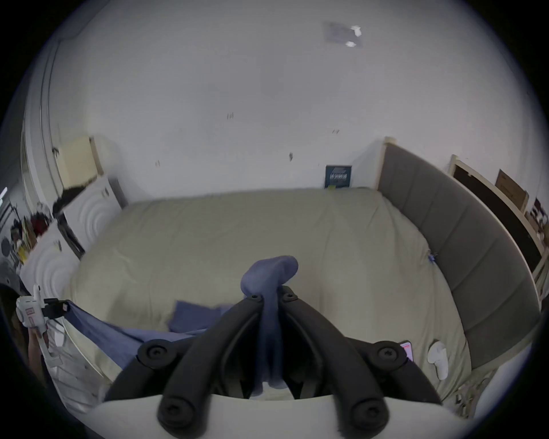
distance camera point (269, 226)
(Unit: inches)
Maybe 28.0 in.

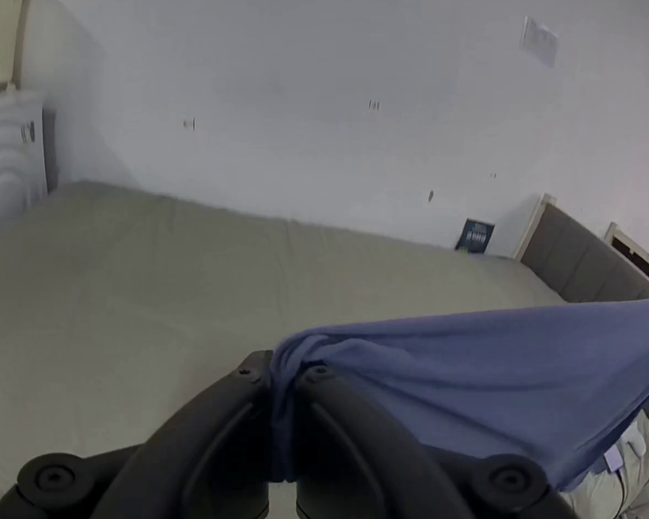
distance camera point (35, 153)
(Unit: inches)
Maybe 30.9 in.

